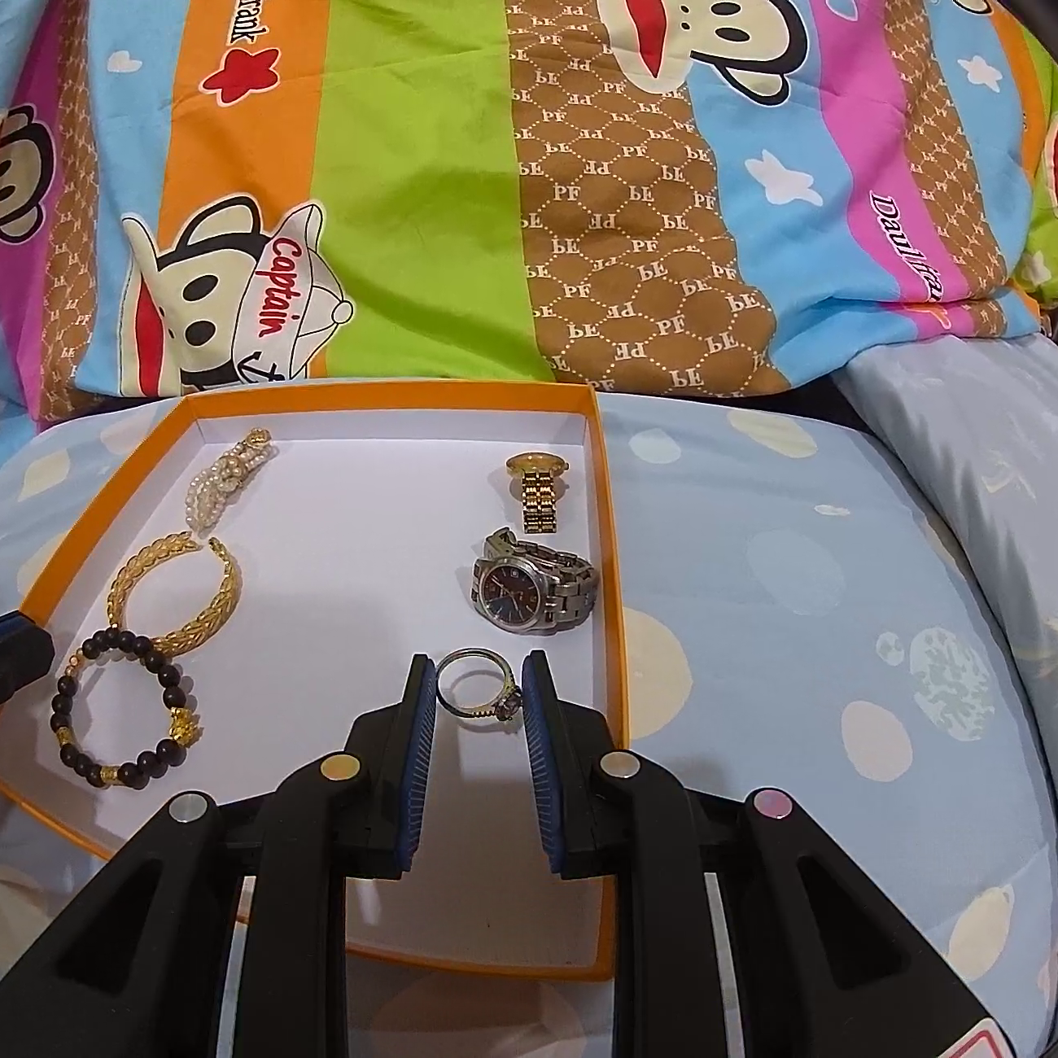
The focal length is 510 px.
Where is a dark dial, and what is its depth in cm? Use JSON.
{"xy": [510, 596], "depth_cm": 15.4}
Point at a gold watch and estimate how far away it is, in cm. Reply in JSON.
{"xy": [538, 472], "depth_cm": 18.7}
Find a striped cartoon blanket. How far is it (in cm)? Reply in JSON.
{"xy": [478, 225], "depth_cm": 28.7}
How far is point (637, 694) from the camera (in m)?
0.14
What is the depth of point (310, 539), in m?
0.19
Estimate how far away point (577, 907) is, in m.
0.10
